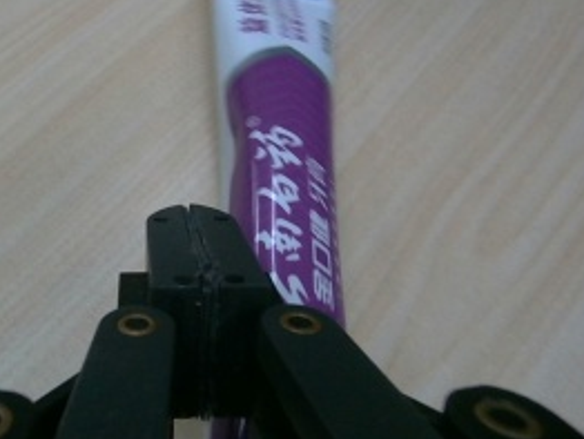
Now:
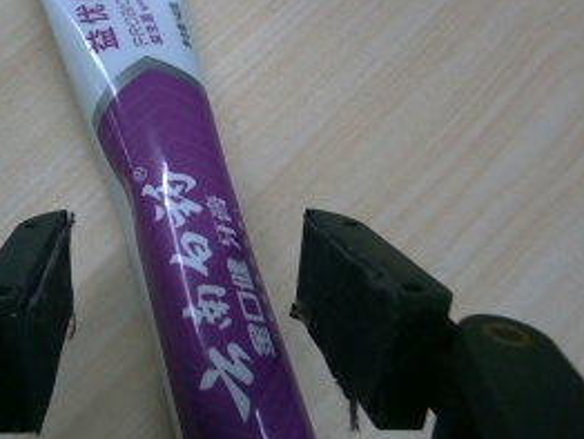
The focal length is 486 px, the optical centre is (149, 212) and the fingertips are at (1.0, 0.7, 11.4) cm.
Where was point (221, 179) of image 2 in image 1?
[325, 151]
